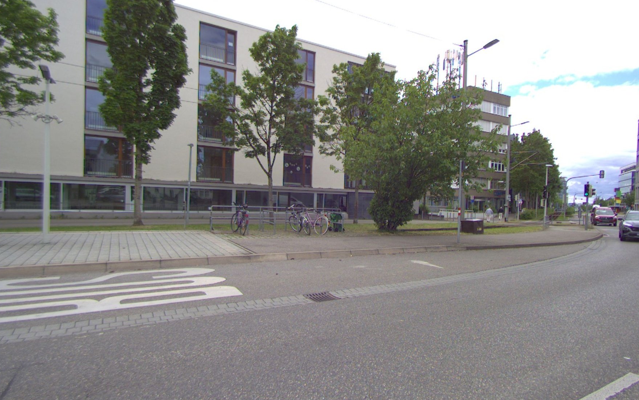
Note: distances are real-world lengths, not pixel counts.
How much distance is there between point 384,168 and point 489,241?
4.80 meters

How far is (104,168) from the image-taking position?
2389 centimetres

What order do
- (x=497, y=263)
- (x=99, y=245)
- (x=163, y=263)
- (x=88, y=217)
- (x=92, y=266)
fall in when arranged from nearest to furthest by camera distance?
(x=92, y=266)
(x=163, y=263)
(x=99, y=245)
(x=497, y=263)
(x=88, y=217)

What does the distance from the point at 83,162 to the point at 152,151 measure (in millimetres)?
4811

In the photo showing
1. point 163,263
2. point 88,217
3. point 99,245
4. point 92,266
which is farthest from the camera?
point 88,217

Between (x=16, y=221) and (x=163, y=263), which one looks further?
(x=16, y=221)

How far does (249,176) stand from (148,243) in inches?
680

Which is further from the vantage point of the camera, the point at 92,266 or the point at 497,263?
the point at 497,263

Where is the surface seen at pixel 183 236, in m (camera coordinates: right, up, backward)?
(-4.11, -1.06, -10.76)

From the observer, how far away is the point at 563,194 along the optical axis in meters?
50.1

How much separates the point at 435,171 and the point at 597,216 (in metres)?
29.9

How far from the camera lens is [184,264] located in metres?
7.68

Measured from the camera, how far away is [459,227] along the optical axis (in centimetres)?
1874

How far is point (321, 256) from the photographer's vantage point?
9.43 meters

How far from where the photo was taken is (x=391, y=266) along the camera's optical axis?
28.0 ft

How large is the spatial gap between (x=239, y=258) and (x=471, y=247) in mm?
8352

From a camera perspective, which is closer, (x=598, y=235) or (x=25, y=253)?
(x=25, y=253)

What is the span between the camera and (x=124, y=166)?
24660 mm

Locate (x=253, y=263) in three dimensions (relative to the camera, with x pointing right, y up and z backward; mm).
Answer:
(-1497, -1398, -8095)

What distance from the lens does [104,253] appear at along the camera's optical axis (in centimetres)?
769

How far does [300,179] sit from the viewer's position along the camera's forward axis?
28.7 m

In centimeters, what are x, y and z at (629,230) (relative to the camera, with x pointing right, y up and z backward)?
(1600, -151, -1855)

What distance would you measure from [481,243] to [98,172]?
21358 millimetres
